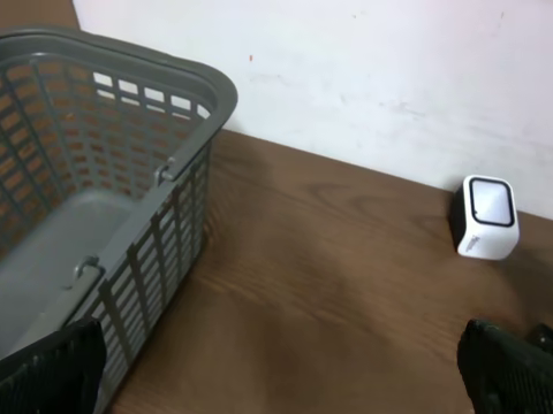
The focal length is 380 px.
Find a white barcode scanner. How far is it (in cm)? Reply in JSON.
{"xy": [482, 214], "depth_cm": 60.2}
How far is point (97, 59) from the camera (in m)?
0.427
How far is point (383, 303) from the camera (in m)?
0.554
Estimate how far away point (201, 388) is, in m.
0.450
